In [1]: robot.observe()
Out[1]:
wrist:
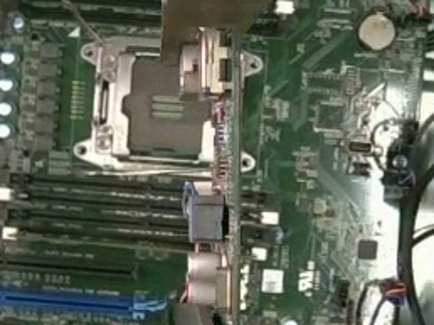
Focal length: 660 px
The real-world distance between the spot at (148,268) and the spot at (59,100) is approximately 109 mm.
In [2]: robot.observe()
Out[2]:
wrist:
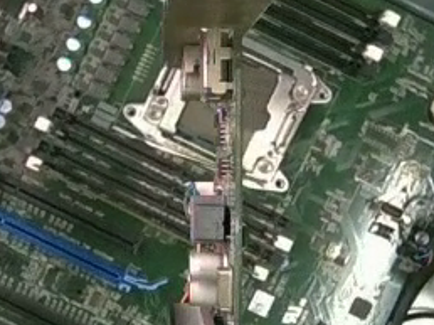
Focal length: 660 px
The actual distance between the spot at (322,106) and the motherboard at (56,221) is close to 165 mm.
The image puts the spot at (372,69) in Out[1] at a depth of 385 mm.
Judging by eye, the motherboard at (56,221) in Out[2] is 376 mm from the camera.
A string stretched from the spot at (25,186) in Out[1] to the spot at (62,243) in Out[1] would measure 39 mm.
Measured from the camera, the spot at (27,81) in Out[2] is 377 mm away.
